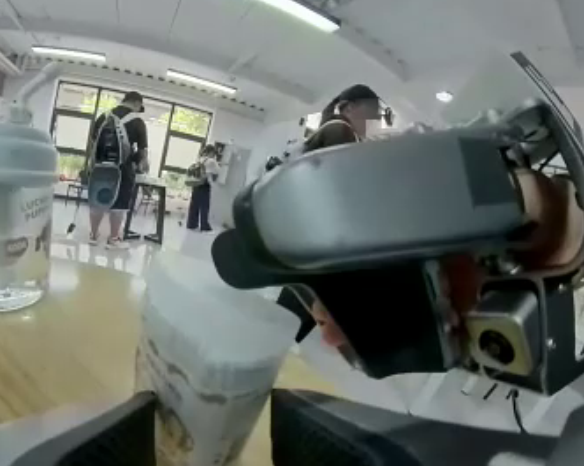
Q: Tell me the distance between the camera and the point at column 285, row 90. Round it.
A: Around 15 ft
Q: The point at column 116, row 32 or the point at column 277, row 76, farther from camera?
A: The point at column 277, row 76
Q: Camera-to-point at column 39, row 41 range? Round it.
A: Around 8 ft
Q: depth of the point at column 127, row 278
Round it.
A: Around 1 ft
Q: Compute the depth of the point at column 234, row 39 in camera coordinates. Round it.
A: Around 11 ft
